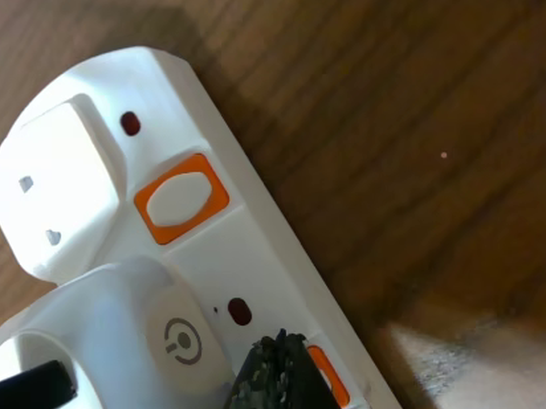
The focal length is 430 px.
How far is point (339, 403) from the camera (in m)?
0.098
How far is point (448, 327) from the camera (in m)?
0.103
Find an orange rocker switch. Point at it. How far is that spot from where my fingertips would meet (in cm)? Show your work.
Where the fingertips would meet: at (258, 383), depth ≈ 9.5 cm
Orange rocker switch: at (182, 199), depth ≈ 10.6 cm
Ahead = object depth − fingertip depth = 10.6 − 9.5 = 1.1 cm
Right of the fingertips ≈ -1.9 cm
Down from the fingertips ≈ -4.1 cm
Distance = √(ahead² + right² + down²) = √(1.1² + (-1.9)² + (-4.1)²) = 4.7 cm
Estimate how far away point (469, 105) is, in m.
0.095
